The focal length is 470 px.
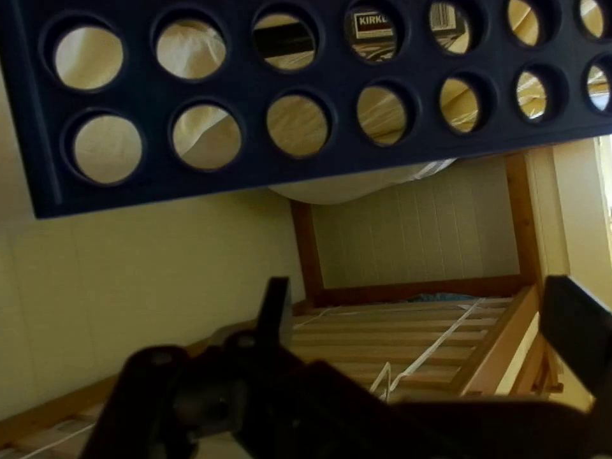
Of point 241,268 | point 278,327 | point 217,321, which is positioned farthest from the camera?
point 241,268

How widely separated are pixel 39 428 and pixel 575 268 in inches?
64.58

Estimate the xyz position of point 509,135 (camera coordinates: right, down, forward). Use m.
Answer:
(0.083, -0.038, 0.186)

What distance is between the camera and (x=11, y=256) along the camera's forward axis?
1.312 m

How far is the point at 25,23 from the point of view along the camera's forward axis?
157 mm

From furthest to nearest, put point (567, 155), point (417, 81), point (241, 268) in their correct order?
1. point (241, 268)
2. point (567, 155)
3. point (417, 81)

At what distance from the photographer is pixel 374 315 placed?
5.626 feet

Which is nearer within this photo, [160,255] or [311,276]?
[160,255]

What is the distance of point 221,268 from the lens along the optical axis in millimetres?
1953

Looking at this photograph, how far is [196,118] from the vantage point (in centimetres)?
56.5

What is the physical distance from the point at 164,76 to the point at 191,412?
0.112m

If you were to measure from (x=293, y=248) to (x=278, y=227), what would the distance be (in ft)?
0.479

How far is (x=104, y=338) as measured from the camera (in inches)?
57.50

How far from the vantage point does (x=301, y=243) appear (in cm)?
229.0

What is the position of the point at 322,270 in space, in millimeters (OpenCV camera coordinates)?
(78, 195, 2207)

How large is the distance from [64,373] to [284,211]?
133.4 centimetres

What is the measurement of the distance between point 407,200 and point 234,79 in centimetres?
180.3

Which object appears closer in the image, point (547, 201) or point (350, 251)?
point (547, 201)

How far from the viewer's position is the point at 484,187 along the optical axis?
172.1cm

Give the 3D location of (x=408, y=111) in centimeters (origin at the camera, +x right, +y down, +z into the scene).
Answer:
(4.1, -4.7, 18.4)

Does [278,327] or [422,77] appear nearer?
[278,327]

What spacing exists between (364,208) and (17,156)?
1.689m

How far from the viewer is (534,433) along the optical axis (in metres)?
0.084
